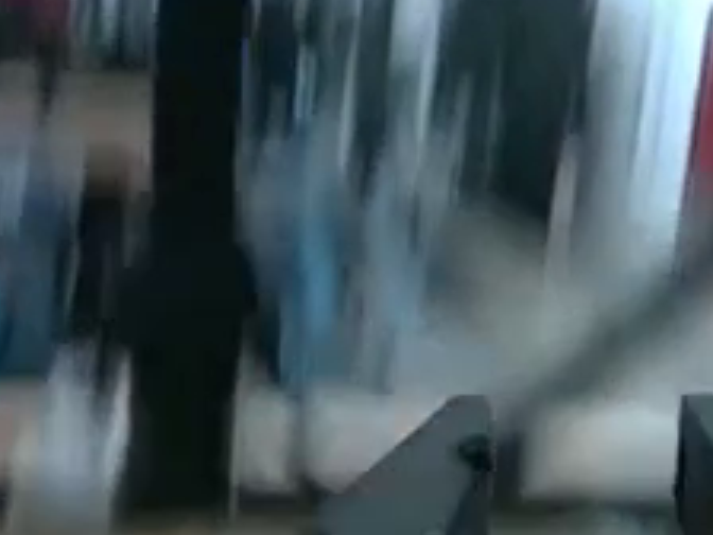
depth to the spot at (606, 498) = 23.6 in
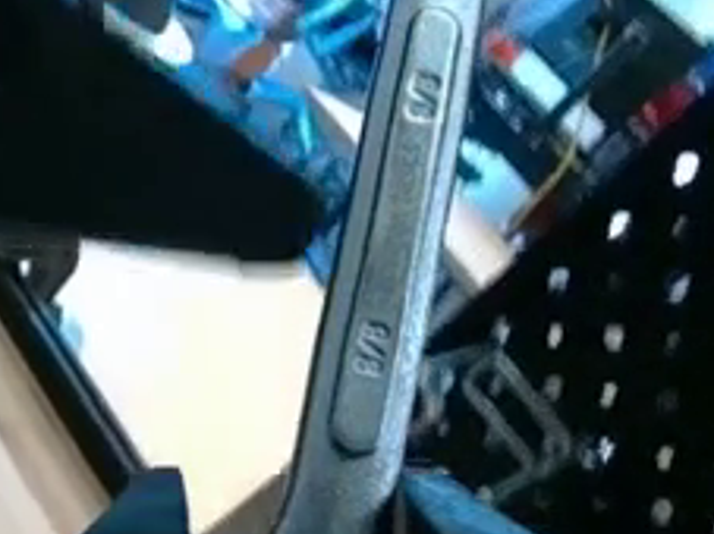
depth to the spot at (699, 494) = 12.8 in
